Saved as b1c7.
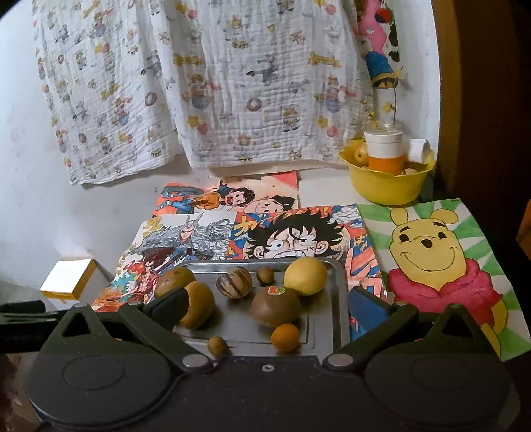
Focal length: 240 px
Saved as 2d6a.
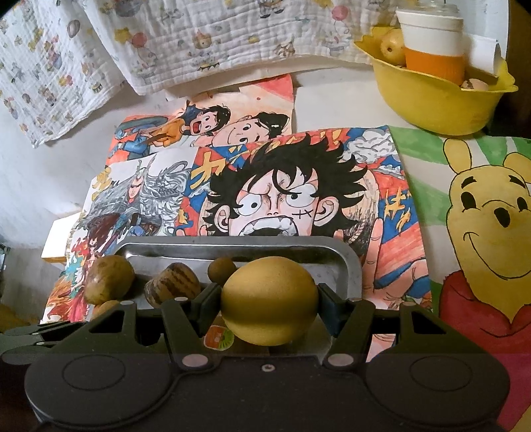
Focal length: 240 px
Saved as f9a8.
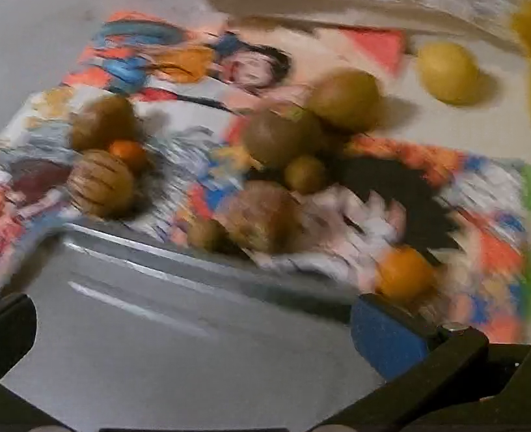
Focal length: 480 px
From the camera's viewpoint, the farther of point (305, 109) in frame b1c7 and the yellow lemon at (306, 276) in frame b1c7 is point (305, 109) in frame b1c7.
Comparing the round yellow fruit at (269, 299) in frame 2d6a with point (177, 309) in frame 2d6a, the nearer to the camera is point (177, 309) in frame 2d6a.
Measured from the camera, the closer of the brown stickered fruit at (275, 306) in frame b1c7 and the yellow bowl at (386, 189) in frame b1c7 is the brown stickered fruit.
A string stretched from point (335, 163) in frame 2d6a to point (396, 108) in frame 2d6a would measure 4.6 inches.
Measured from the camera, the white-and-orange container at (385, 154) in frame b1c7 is 17.4 inches away.
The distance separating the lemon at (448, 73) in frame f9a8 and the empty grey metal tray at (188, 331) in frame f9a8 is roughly 12.3 inches.
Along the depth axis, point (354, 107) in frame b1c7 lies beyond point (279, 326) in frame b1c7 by 8.1 inches.
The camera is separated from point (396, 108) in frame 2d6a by 10.0 inches.
